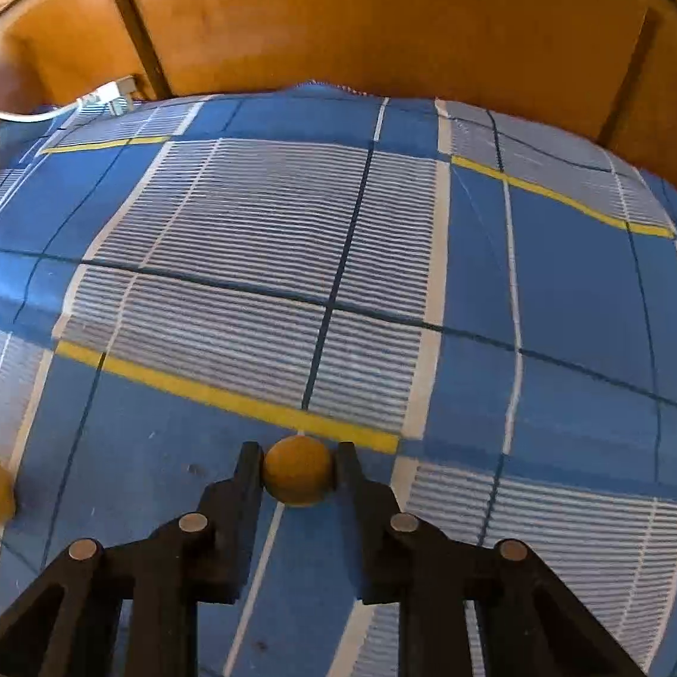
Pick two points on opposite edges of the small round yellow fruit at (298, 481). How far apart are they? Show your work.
True span ≈ 2.4 cm
Edge pixels: (298, 434), (298, 507)
Span in the image = 507 - 434 = 73 px
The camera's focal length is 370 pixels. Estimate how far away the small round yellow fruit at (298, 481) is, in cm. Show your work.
Distance from the camera = focal length * true span / span in the image = 370 * 2.4 / 73 = 12.2 cm
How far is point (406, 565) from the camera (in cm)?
6.8
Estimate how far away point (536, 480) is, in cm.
11.2
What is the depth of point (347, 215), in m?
0.163
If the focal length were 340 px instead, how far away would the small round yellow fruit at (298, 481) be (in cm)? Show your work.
Distance from the camera = focal length * true span / span in the image = 340 * 2.4 / 73 = 11.2 cm
